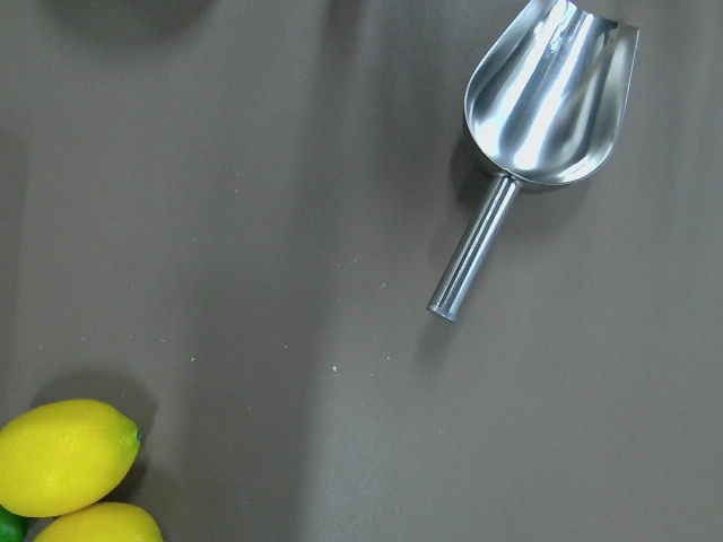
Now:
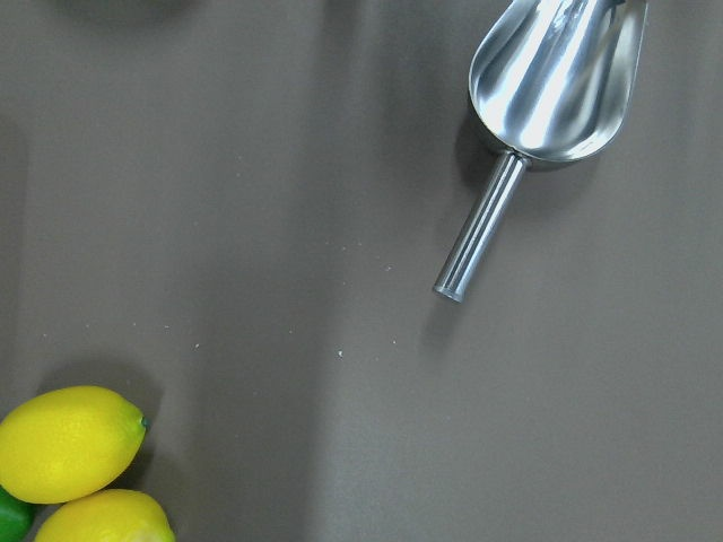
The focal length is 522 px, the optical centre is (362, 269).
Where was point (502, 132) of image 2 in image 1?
[496, 155]
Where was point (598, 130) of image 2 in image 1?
[589, 153]
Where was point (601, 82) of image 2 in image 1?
[594, 105]
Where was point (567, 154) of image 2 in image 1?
[559, 176]
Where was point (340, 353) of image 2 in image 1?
[334, 369]
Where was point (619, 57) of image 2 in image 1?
[611, 81]
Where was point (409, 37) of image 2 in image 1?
[406, 58]
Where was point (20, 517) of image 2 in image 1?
[13, 531]
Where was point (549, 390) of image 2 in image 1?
[540, 407]
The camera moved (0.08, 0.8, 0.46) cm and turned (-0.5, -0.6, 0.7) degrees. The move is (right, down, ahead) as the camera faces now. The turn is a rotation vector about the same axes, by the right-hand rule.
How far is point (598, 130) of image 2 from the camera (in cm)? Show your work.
Same point in image 1: (589, 153)
Lens distortion: small
Without the rotation = (589, 153) rotated by (0.5, 0.6, -0.7) degrees = (595, 145)
Shift in y = 145 - 130 = 15 px
Pixels from centre = 145 - 269 = -124 px
Depth = (focal length · move down - pixels from centre · move ahead) / shift = (522 · 0.8 - (-124) · 0.46) / 15 = (417.6 - (-57.04)) / 15 = 474.64 / 15 = 31.6 cm
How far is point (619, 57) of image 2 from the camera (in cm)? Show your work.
Same point in image 1: (611, 81)
Lens distortion: small
Without the rotation = (611, 81) rotated by (0.5, 0.6, -0.7) degrees = (616, 72)
Shift in y = 72 - 57 = 15 px
Pixels from centre = 72 - 269 = -197 px
Depth = (focal length · move down - pixels from centre · move ahead) / shift = (522 · 0.8 - (-197) · 0.46) / 15 = (417.6 - (-90.62)) / 15 = 508.22 / 15 = 33.9 cm
